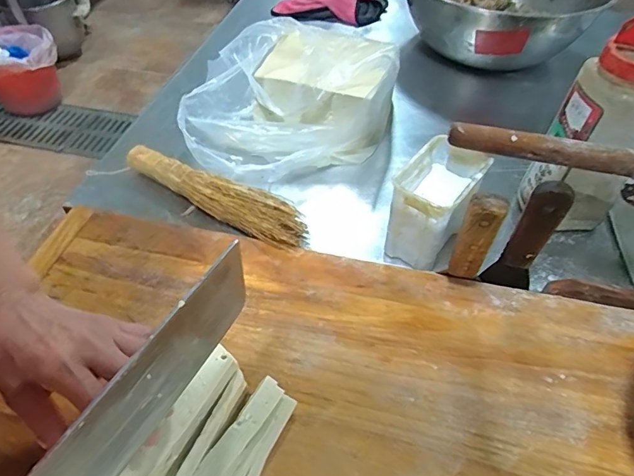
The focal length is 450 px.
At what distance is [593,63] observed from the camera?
429 millimetres

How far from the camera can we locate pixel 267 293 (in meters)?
0.448

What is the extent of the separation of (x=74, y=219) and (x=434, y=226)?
1.298ft

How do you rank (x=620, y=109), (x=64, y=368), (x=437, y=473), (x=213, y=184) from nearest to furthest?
(x=64, y=368) < (x=437, y=473) < (x=620, y=109) < (x=213, y=184)

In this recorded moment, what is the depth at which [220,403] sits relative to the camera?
1.142ft

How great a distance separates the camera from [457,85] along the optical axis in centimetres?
83.8

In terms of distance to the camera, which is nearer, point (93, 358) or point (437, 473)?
point (93, 358)

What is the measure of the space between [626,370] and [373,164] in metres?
0.371

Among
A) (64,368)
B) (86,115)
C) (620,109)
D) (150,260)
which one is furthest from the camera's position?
(86,115)

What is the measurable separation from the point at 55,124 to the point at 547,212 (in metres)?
2.323

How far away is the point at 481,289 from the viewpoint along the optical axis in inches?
17.78

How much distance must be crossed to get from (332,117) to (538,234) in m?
0.308

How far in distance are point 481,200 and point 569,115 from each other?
199 millimetres

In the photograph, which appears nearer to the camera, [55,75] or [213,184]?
[213,184]

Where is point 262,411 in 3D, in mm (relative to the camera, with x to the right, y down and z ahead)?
(-42, 136, 352)

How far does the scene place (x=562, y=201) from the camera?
14.24 inches

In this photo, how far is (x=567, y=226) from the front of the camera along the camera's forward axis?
520mm

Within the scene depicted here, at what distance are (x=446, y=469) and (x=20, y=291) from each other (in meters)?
0.337

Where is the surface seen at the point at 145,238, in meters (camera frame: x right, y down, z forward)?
(-0.188, 0.001, 0.495)

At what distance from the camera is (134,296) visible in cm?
44.4

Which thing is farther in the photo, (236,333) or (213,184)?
(213,184)

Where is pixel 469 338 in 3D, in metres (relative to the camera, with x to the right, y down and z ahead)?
(0.140, 0.093, 0.416)

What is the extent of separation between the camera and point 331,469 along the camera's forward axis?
34.3 centimetres
